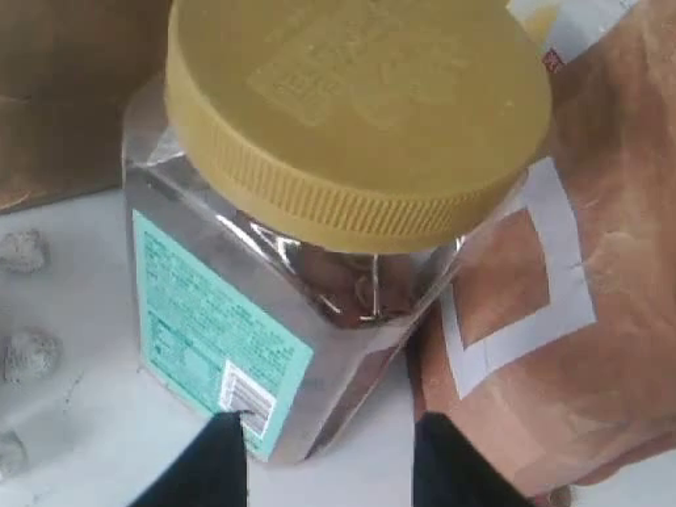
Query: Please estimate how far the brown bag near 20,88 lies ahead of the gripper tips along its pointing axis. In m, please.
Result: 0.132 m
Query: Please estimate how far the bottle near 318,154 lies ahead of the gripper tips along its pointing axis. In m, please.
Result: 0.037 m
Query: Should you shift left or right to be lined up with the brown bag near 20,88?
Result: Left
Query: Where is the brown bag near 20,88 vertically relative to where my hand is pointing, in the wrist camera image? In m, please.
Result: 0.057 m up
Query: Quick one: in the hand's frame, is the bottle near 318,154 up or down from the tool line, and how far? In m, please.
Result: 0.050 m up
